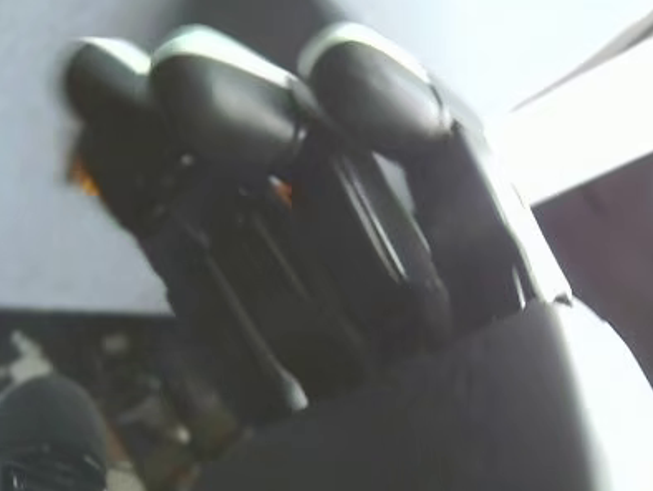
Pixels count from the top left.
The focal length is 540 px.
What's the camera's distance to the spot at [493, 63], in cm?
Around 20.9 cm
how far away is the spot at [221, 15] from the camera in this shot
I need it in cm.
Around 33.1 cm
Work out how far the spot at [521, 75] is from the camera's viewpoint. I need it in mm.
Around 204 mm
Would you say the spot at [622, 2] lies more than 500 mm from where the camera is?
No
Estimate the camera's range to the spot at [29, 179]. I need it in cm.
Around 35.0 cm
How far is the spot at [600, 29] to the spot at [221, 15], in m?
Around 0.213 m
